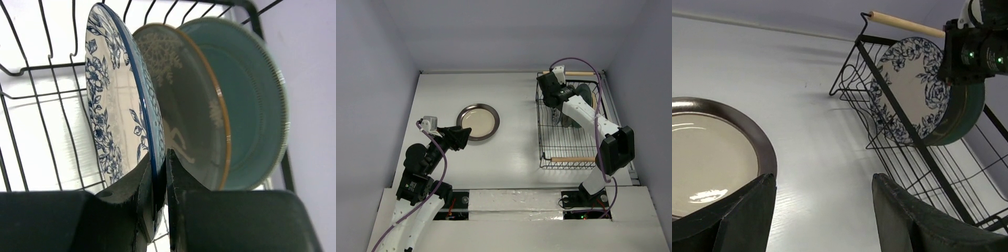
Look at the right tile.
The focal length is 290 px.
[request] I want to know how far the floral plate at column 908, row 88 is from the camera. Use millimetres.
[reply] ~546 millimetres
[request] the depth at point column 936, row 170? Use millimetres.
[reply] ~426 millimetres
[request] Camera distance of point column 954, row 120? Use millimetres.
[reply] ~546 millimetres
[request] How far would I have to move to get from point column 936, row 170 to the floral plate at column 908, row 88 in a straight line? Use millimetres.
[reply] ~183 millimetres
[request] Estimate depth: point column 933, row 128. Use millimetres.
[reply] ~514 millimetres
